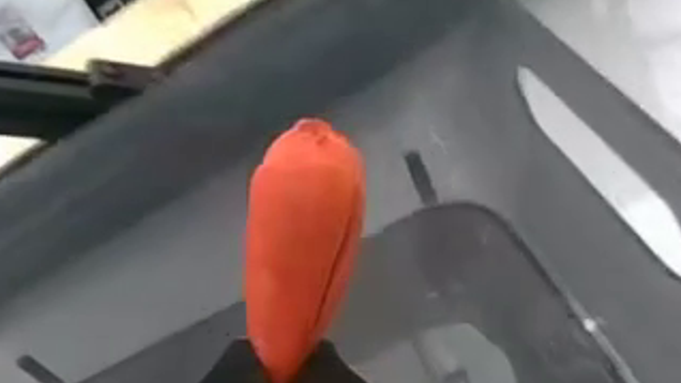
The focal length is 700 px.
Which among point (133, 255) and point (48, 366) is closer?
point (48, 366)

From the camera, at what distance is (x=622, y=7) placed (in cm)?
25.3

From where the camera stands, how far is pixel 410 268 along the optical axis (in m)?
0.213

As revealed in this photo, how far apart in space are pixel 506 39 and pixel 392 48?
3.5 cm

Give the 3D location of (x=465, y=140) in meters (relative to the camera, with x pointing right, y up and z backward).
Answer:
(0.036, 0.015, -0.218)

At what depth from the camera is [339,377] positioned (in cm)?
9.0

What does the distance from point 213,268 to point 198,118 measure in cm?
7.4

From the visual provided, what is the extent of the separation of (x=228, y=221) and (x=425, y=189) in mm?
71

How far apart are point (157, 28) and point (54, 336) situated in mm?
199

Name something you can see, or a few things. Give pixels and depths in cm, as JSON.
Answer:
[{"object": "orange-red pepper", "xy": [303, 253], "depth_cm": 9.0}, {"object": "grey basket", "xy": [641, 264], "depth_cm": 19.1}]

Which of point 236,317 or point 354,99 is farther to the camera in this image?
point 236,317

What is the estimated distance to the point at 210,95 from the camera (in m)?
0.179

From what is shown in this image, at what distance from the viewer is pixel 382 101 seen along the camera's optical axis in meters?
0.202

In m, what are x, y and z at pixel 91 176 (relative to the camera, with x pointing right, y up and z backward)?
(-0.071, 0.005, -0.189)

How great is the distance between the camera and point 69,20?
180.7cm

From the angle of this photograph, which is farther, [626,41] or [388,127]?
[626,41]

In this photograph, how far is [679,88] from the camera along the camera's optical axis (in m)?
0.223

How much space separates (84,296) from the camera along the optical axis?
252 mm
